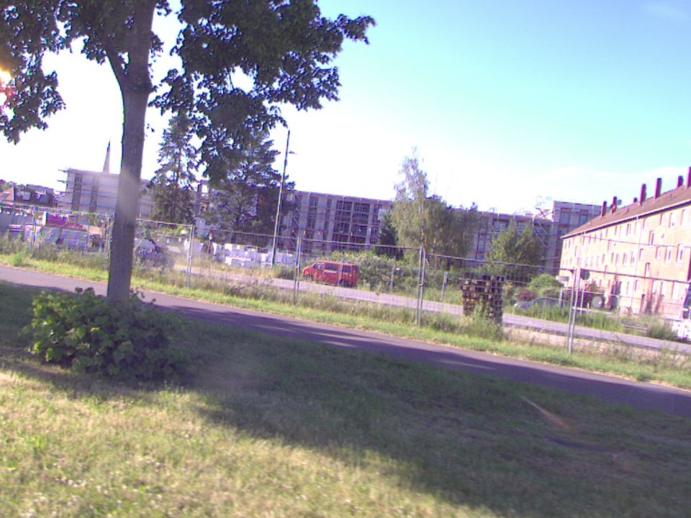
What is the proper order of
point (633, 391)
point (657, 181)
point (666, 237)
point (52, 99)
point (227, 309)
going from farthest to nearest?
point (657, 181) → point (666, 237) → point (227, 309) → point (633, 391) → point (52, 99)

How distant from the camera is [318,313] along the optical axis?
700 inches

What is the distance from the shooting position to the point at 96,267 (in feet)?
73.3

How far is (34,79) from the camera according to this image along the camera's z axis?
9.04 meters

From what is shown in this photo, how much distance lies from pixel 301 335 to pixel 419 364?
10.5ft

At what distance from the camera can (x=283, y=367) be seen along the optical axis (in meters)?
9.49

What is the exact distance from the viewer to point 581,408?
9603 mm

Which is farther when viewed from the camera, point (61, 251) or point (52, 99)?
point (61, 251)

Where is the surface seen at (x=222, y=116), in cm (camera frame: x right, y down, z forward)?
(-177, -196, 999)

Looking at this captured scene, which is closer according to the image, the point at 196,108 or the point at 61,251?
the point at 196,108

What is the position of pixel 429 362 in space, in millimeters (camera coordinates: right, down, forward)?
(1330, 1619, 11783)

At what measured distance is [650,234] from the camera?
218 feet

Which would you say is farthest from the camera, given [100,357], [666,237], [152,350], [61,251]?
[666,237]

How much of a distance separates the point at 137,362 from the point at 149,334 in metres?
0.42

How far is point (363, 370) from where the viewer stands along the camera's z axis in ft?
33.5

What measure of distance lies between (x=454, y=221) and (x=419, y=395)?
60.1 meters

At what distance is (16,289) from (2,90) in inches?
252

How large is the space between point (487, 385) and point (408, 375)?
1.10 meters

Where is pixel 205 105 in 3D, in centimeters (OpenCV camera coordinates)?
(-190, -199, 945)

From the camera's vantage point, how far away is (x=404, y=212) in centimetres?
6876

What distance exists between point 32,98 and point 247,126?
2.90 meters

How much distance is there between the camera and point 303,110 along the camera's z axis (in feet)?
35.4

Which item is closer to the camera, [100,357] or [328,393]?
[100,357]
